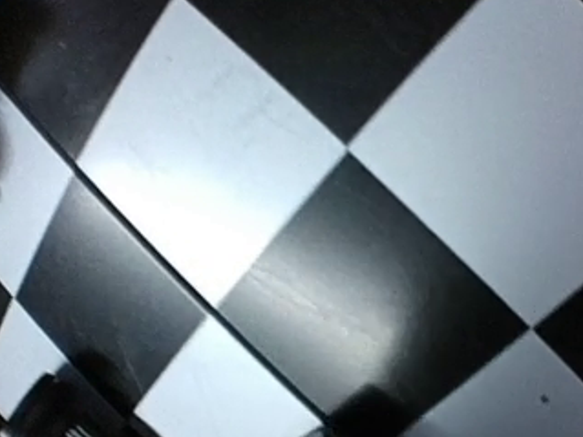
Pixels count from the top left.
Question: Compared with the spot at <253, 432>, is the spot at <466, 249> closer to the camera? (Y/N)
Answer: Y.

Question: Length of the straight line joining the spot at <253, 432> and the spot at <450, 159>? Answer in inches.
Answer: A string stretched from the spot at <253, 432> to the spot at <450, 159> would measure 2.1 inches.

Question: Give me the depth of the spot at <450, 159>. Answer in inches.
Answer: The range from the camera to the spot at <450, 159> is 2.8 inches.

Question: Report the depth value at the spot at <561, 368>. Answer in inches.
Answer: The depth of the spot at <561, 368> is 2.8 inches.

Question: Work out how far the spot at <112, 99> is from the camera's viewpoint. Answer in inches.
Answer: The spot at <112, 99> lies at roughly 3.5 inches from the camera.

Question: Is the gap between the camera and the spot at <536, 112> smaller than 5 inches? (Y/N)
Answer: Y.

Question: i need the depth for the spot at <271, 176>
Answer in inches.
Answer: Looking through the camera, the spot at <271, 176> is about 3.2 inches away.

